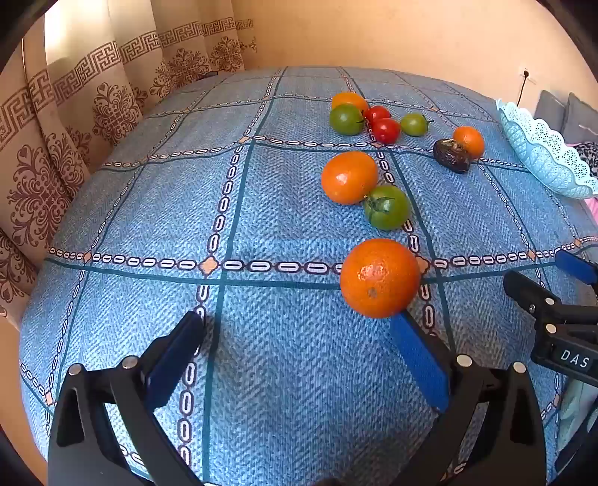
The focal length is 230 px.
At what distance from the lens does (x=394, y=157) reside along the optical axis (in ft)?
0.60

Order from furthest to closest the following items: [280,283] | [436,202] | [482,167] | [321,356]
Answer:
1. [482,167]
2. [436,202]
3. [280,283]
4. [321,356]

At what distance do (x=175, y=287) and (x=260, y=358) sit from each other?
6.6 cm

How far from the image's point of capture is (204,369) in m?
0.10

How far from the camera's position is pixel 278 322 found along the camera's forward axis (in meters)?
0.11

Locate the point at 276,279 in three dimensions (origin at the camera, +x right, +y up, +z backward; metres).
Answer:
(-0.011, -0.017, -0.124)

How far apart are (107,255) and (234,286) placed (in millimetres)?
118

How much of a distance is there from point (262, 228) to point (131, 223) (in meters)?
0.12

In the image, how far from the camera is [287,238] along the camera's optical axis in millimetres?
138

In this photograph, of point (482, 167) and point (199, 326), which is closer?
point (199, 326)

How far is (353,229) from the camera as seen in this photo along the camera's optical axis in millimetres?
144

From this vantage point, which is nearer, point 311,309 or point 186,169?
point 311,309

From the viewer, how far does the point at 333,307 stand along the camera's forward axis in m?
0.12

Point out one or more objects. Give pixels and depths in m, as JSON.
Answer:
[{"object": "small green tomato", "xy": [414, 124], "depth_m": 0.196}, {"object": "orange tomato", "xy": [350, 177], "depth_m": 0.133}]

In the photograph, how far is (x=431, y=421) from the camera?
0.07 metres

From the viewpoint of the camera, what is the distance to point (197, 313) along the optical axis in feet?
0.37

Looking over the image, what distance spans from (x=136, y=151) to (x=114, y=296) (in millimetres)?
205

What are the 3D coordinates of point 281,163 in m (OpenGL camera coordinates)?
(-0.012, 0.068, -0.179)
